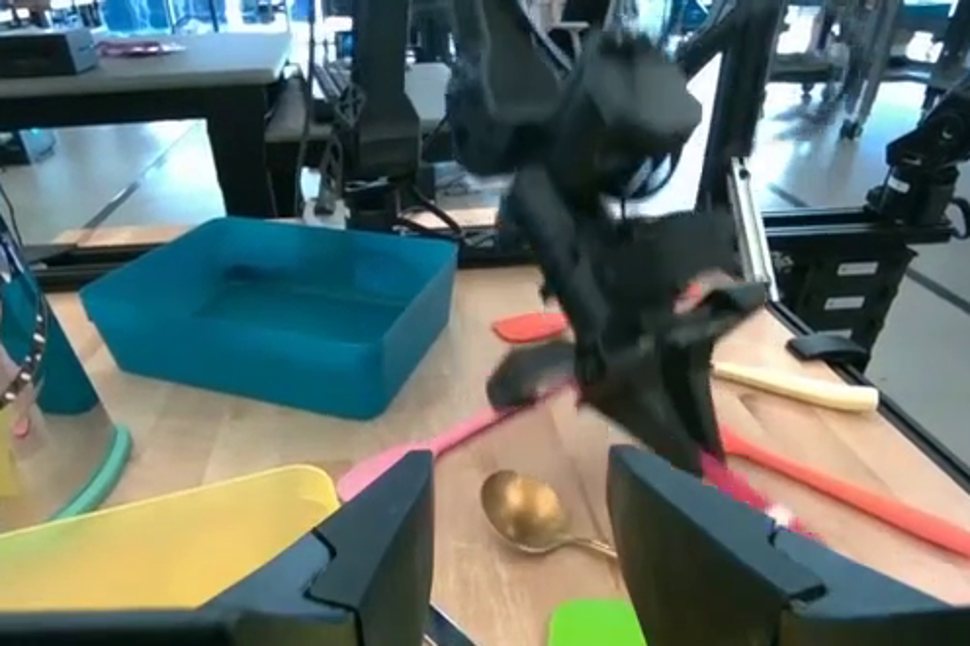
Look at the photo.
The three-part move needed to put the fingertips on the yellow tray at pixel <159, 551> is 156 mm to the left, 138 mm down and 160 mm forward.
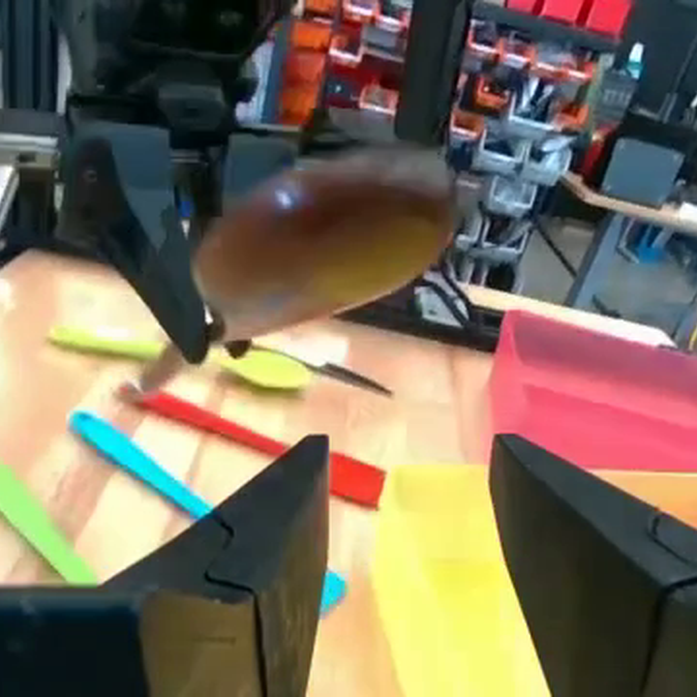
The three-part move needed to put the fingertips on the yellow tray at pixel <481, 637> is 61 mm to the right, 206 mm down and 165 mm forward.
